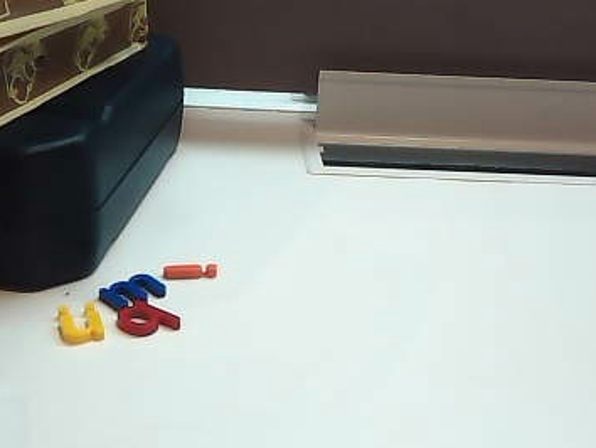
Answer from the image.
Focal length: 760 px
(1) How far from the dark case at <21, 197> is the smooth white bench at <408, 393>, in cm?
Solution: 22.2 cm
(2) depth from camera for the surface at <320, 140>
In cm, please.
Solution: 67.8 cm
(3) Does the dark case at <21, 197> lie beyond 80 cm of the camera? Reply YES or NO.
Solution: NO
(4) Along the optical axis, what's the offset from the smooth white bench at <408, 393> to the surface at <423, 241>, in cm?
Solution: 14.6 cm
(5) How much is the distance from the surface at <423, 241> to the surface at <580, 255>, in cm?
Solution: 10.2 cm
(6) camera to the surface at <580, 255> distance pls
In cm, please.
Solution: 51.8 cm
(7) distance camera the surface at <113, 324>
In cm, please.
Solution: 40.3 cm
